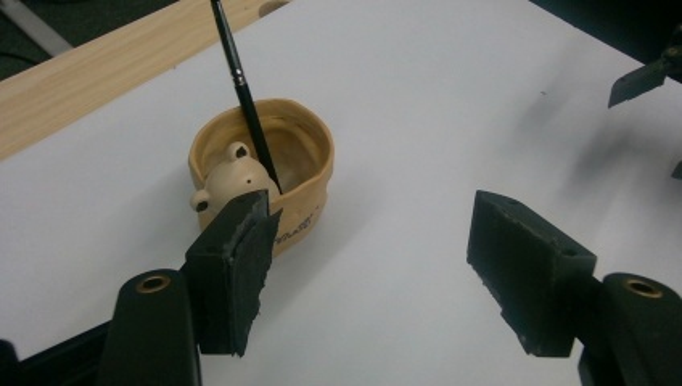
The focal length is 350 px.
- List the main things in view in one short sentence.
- A tan cup with a small bear figure on it, a thin black-handled brush, a white-topped table and dark gripper jaws are in view.
- What's the distance from my viewpoint to the brush at (246, 97)? [m] Return JSON.
- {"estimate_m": 0.190}
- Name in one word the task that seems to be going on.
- Grasping
- So how far is the brush at (246, 97) from point (423, 163)? [m] Return JSON.
- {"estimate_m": 0.162}
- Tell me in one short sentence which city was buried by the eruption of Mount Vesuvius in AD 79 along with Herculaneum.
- Pompeii was buried by the eruption along with Herculaneum.
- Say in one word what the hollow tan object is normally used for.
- Storage
- For this photo, is point (446, 71) or point (39, 287) closer to the camera? Return JSON.
- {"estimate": "point (39, 287)"}
